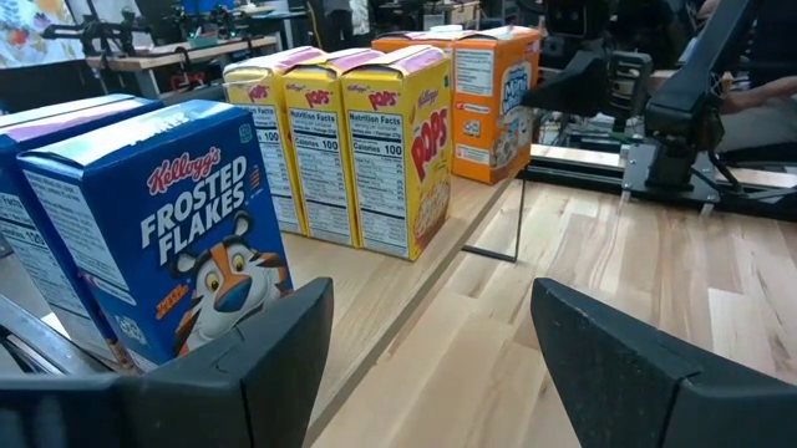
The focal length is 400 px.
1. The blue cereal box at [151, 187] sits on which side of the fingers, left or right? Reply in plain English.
Relative to the end effector, the blue cereal box at [151, 187] falls on the left.
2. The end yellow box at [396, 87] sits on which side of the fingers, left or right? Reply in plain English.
Relative to the end effector, the end yellow box at [396, 87] falls on the left.
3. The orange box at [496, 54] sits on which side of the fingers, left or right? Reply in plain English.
Relative to the end effector, the orange box at [496, 54] falls on the right.
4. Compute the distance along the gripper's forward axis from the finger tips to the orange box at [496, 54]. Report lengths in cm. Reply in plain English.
In the pointing direction, the distance still to close between the jaws and the orange box at [496, 54] is 24.7 centimetres.
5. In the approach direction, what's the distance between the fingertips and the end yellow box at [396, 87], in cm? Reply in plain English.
Along the gripper's pointing direction, the end yellow box at [396, 87] lies ahead of the fingertips by 13.5 centimetres.
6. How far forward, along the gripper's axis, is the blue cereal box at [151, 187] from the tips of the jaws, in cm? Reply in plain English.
The remaining forward travel before the fingers are even with the blue cereal box at [151, 187] is 3.9 centimetres.
